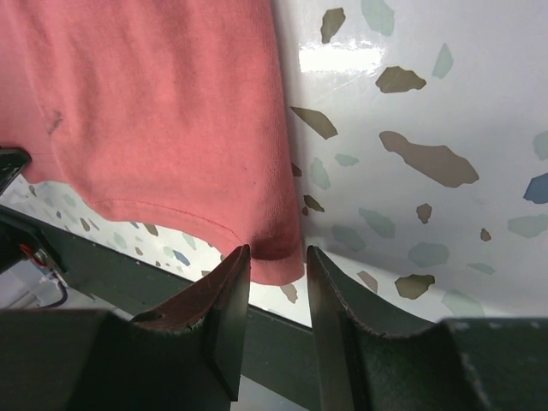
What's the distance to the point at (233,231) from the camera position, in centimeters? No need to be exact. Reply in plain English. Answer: 17 cm or so.
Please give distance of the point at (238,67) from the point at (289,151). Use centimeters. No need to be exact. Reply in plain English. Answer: About 4 cm, straight-line.
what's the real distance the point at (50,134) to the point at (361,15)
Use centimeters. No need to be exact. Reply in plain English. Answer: Best guess: 17 cm.
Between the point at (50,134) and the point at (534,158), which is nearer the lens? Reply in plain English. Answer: Looks like the point at (534,158).
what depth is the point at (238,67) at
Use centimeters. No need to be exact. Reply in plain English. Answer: Maybe 11 cm.
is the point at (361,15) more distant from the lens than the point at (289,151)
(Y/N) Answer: N
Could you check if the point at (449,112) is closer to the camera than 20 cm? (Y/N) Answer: Y
